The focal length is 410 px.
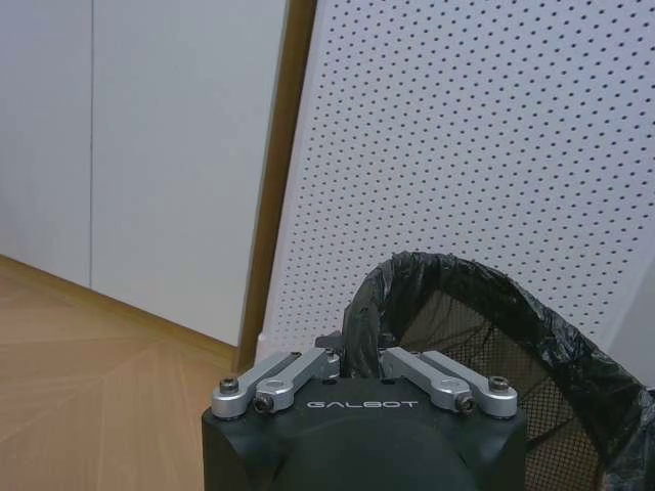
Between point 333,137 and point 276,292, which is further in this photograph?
point 276,292

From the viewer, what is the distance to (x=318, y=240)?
689 millimetres

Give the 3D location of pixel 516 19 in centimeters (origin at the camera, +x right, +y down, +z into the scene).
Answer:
(24.3, -30.2, 52.2)

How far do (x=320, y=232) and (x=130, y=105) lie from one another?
18.01 inches

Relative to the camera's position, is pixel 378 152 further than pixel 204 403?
No

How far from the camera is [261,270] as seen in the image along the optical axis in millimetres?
791

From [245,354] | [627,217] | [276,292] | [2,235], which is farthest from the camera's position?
[2,235]

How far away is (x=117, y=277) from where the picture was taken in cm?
89.8

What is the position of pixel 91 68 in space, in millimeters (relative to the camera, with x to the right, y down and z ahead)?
(-466, -360, 783)

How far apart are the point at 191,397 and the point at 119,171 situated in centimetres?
48.2

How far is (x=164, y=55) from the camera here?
2.387 ft

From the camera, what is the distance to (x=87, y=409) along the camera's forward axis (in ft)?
2.39

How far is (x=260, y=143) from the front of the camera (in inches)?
27.85

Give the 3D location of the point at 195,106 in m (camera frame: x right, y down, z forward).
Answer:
(-0.243, -0.263, 0.732)

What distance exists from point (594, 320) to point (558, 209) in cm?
17.2

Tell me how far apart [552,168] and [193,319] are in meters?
0.71

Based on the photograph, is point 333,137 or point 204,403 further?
point 204,403

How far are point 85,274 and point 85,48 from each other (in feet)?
1.58

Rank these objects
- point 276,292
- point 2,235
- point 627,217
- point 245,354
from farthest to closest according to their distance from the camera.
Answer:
point 2,235 → point 245,354 → point 276,292 → point 627,217

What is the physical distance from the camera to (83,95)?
31.72 inches

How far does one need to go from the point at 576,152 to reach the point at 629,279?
19.2cm

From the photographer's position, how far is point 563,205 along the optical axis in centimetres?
55.5

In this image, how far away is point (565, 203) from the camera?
1.818 ft
